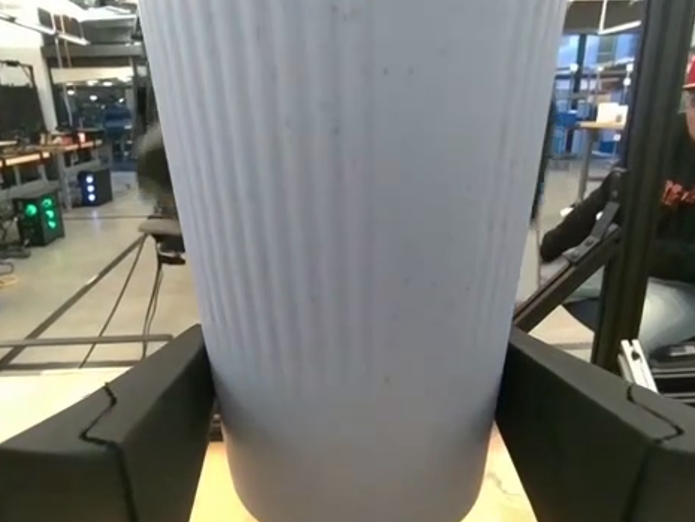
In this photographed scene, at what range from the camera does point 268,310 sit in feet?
0.235

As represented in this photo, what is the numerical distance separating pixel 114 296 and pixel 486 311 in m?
3.518

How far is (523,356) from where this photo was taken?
93 millimetres

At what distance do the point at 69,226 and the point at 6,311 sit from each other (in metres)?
2.288

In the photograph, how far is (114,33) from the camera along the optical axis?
494.7 centimetres

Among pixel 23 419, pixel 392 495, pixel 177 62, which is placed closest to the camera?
pixel 177 62

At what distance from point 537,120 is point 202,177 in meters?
0.048

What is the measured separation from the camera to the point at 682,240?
1.496m

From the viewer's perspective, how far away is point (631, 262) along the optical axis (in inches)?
21.13

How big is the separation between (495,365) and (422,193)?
0.039 metres

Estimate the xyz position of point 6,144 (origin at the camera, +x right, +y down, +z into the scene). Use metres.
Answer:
(-3.185, -1.092, 4.255)

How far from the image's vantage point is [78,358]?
247.6cm

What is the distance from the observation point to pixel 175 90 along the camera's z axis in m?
0.065

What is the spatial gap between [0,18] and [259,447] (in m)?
5.807

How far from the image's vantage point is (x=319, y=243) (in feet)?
0.213

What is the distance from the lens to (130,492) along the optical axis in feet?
0.209

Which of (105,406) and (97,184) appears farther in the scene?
(97,184)

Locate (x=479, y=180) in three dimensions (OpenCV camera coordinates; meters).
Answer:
(0.017, -0.011, 0.066)

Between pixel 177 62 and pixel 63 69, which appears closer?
pixel 177 62

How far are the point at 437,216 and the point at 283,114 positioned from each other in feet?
0.079

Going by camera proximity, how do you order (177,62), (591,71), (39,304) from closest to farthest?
(177,62) → (39,304) → (591,71)

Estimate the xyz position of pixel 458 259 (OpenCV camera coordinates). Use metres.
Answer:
(0.015, 0.000, 0.070)

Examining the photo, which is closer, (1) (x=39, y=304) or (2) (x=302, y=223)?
(2) (x=302, y=223)
